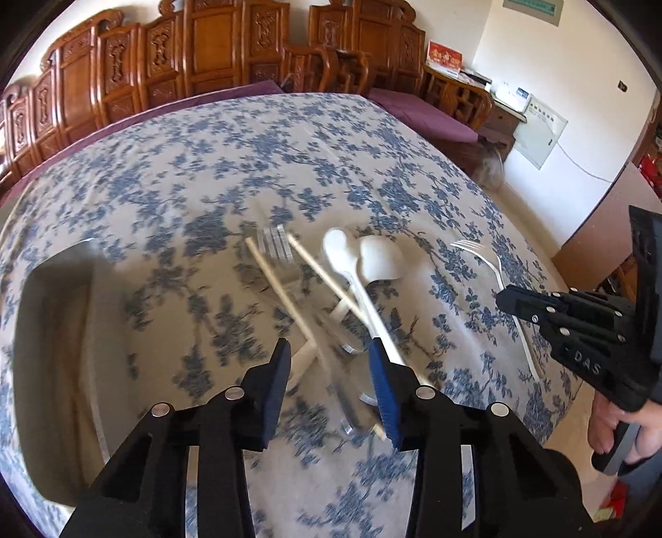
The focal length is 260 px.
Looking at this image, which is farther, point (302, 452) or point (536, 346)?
point (536, 346)

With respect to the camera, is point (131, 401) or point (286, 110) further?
point (286, 110)

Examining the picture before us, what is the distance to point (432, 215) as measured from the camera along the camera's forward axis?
29.6 centimetres

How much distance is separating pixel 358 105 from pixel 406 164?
0.293 m

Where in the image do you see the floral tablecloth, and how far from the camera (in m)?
(248, 157), 0.310 m

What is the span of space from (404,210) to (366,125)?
0.878ft

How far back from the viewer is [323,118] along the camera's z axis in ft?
1.398

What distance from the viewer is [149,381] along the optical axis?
145mm

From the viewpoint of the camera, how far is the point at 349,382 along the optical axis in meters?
0.173

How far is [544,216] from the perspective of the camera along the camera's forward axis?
118.5 centimetres

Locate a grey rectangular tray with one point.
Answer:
[54, 373]

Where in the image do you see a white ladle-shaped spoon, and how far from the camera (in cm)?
(381, 259), 21.2 cm

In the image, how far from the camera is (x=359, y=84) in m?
0.627

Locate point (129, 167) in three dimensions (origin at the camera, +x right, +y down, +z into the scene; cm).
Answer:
(-32.3, -18.3, 28.2)

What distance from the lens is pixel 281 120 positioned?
400 mm

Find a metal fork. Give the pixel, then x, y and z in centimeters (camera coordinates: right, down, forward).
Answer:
[275, 246], at (-4.9, -3.1, 22.1)

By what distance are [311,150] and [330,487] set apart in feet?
1.293

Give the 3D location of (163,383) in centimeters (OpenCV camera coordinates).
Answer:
(-12.4, 7.6, 14.8)

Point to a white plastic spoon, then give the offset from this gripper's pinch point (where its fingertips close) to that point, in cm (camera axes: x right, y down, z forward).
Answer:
(352, 269), offset (1.8, -4.4, 7.5)

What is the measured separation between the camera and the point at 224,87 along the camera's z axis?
83.3 centimetres

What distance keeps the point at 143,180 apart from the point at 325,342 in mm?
329

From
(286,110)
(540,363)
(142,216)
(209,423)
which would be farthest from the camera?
(286,110)
